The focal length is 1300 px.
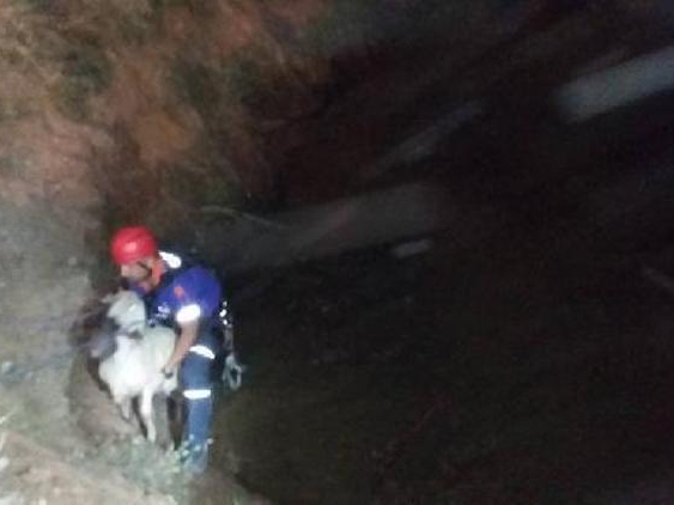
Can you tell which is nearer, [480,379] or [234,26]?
[480,379]

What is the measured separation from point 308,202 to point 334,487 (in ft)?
10.9

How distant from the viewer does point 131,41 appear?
10.4m

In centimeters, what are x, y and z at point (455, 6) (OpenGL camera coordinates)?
(118, 245, -1296)

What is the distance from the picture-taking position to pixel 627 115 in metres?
11.0

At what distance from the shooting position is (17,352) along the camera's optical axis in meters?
7.80

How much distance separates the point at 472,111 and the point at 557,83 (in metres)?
0.87

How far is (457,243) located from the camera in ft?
32.1

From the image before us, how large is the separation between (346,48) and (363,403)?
4927 millimetres

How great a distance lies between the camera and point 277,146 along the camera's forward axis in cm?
1078

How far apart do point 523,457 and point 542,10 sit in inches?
247

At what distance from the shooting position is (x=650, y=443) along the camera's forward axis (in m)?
7.57

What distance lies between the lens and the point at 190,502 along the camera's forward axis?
7.24 meters

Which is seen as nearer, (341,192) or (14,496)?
(14,496)

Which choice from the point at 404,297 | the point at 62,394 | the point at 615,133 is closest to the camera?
the point at 62,394

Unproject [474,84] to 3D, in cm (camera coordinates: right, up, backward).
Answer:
(122, 149, -1157)

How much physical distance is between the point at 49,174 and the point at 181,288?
235 cm

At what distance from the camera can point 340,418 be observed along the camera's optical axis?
26.4ft

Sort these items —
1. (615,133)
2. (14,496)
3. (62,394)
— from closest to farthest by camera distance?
(14,496) < (62,394) < (615,133)

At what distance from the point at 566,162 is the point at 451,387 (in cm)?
310

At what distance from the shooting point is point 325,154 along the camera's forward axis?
10.8 meters

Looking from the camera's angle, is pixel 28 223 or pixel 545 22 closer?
pixel 28 223

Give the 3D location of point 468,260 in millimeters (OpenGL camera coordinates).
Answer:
(966, -57, -9556)
